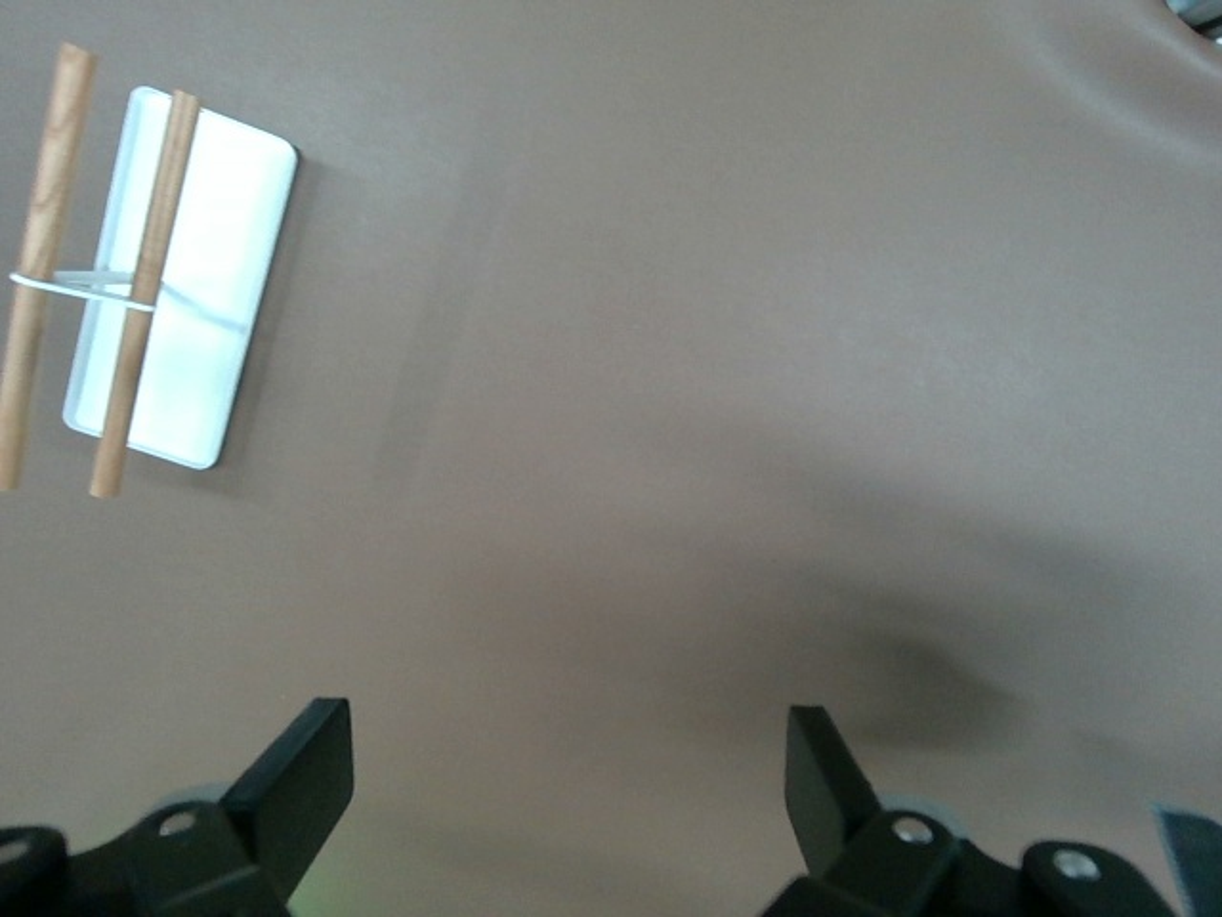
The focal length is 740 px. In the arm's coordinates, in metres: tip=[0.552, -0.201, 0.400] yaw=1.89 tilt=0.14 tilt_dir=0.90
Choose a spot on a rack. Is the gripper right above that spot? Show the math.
Rack: pixel (153, 289)
Where the gripper would land: (562, 443)
Offset right in the image ≈ -0.230 m
Offset up in the image ≈ 0.114 m
Image right, in the arm's axes = (cos(yaw), sin(yaw)) = (cos(1.89), sin(1.89)) = (-0.314, 0.949)
Image up, in the arm's axes = (-sin(yaw), cos(yaw)) = (-0.949, -0.314)
Move = offset right × image right + offset up × image up = -0.230 × (-0.314, 0.949) + 0.114 × (-0.949, -0.314) = (-0.036, -0.254) m
New position = tip + move = (0.552, -0.201) + (-0.036, -0.254) = (0.516, -0.455) m
Length of the move = √((-0.036)² + (-0.254)²) = 0.257 m
Lined up (within 0.02 m)? 0.257 ≥ 0.02, so no
